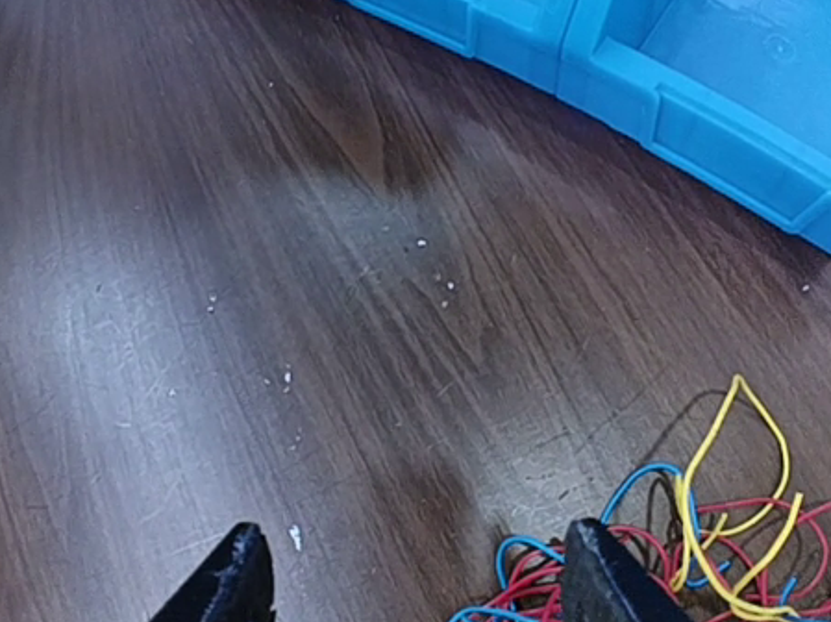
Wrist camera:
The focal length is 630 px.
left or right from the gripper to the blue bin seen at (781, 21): right
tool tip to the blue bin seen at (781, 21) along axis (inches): 9
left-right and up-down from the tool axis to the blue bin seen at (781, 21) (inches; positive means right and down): (8, -3)
